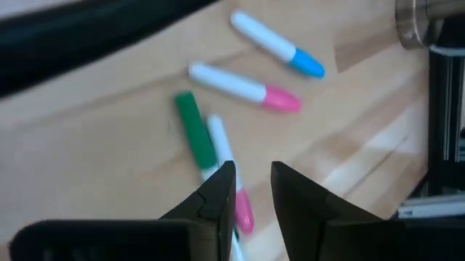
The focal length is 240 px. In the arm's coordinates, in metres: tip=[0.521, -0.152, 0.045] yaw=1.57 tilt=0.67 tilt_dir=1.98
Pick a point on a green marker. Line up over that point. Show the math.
Green marker: pixel (195, 132)
Spot straight below the gripper: (213, 159)
Gap right in the picture ≈ -0.011 m
Gap up in the picture ≈ 0.017 m
Picture right, in the arm's axes = (cos(yaw), sin(yaw)) = (cos(1.57), sin(1.57)) = (0.001, 1.000)
Picture up, in the arm's axes = (-sin(yaw), cos(yaw)) = (-1.000, 0.001)
Move = gap right * picture right + gap up * picture up = -0.011 * (0.001, 1.000) + 0.017 * (-1.000, 0.001) = (-0.017, -0.011) m
Goal = tip + move = (0.521, -0.152) + (-0.017, -0.011) = (0.504, -0.163) m
Distance to move = sqrt((-0.017)^2 + (-0.011)^2) = 0.02025 m
Lined up before moving (within 0.02 m)? 0.02025 >= 0.02, so no
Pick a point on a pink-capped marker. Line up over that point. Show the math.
Pink-capped marker: pixel (241, 207)
Spot straight below the gripper: (213, 159)
Gap right in the picture ≈ 0.022 m
Gap up in the picture ≈ -0.036 m
Picture right, in the arm's axes = (cos(yaw), sin(yaw)) = (cos(1.57), sin(1.57)) = (0.001, 1.000)
Picture up, in the arm's axes = (-sin(yaw), cos(yaw)) = (-1.000, 0.001)
Move = gap right * picture right + gap up * picture up = 0.022 * (0.001, 1.000) + (-0.036) * (-1.000, 0.001) = (0.036, 0.022) m
Goal = tip + move = (0.521, -0.152) + (0.036, 0.022) = (0.557, -0.130) m
Distance to move = sqrt(0.036^2 + 0.022^2) = 0.042 m
Lined up before moving (within 0.02 m)? 0.042 >= 0.02, so no
